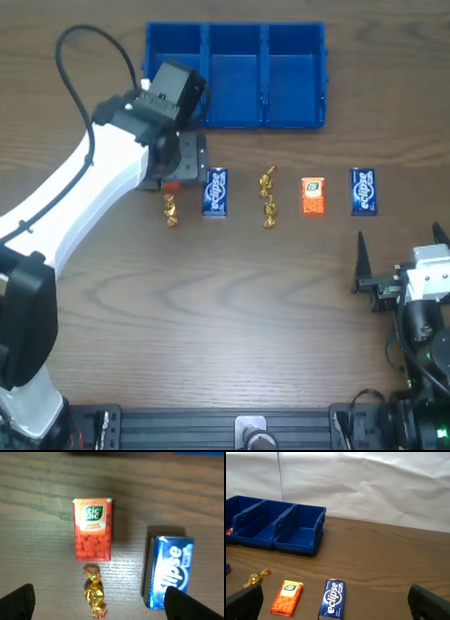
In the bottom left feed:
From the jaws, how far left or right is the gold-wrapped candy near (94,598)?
I'd say 0.5 cm to the left.
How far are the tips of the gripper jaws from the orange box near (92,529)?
Close to 7.6 cm.
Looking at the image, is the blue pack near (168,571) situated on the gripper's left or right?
Right, no doubt.
